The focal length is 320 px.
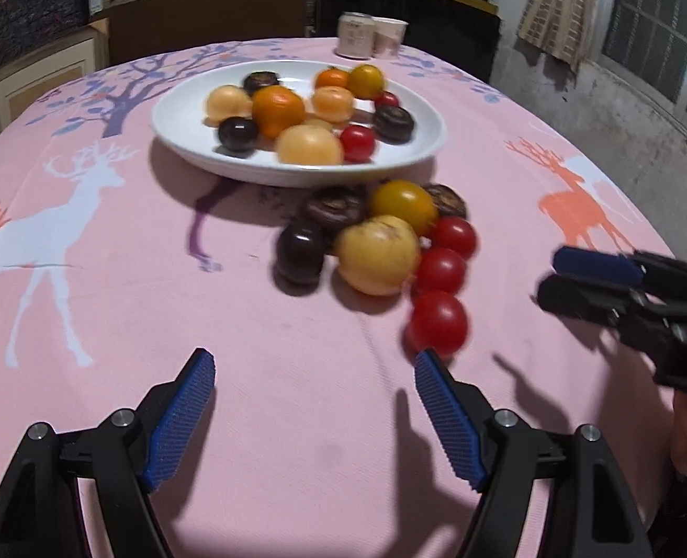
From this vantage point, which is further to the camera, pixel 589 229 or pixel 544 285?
pixel 589 229

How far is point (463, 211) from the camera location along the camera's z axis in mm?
199

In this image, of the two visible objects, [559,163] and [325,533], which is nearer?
[325,533]

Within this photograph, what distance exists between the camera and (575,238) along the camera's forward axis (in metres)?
0.241

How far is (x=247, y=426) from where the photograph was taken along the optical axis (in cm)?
11.8

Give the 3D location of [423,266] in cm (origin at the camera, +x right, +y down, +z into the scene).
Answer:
(4.1, -0.6, 16.1)

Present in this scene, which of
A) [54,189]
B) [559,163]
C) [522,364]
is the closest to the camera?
[522,364]

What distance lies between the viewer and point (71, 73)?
0.709 meters

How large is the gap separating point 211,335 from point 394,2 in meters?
1.555

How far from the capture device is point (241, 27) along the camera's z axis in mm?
957

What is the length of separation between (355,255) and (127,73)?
1.826ft

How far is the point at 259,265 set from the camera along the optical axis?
0.172m

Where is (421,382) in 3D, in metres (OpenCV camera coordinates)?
(0.030, 0.039, 0.116)

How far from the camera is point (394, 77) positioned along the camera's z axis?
0.436 metres

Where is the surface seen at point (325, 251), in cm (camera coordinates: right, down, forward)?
(-0.9, -1.4, 15.8)

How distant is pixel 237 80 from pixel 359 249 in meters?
0.283

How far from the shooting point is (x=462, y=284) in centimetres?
15.8

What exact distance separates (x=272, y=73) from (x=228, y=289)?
26.7cm

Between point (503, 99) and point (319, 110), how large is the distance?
0.395 meters

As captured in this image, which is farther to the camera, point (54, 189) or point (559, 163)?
point (559, 163)

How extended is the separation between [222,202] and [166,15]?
127.6 centimetres

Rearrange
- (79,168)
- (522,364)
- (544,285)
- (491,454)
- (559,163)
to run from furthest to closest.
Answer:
(559,163)
(79,168)
(522,364)
(544,285)
(491,454)

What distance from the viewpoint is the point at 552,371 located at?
0.154 m
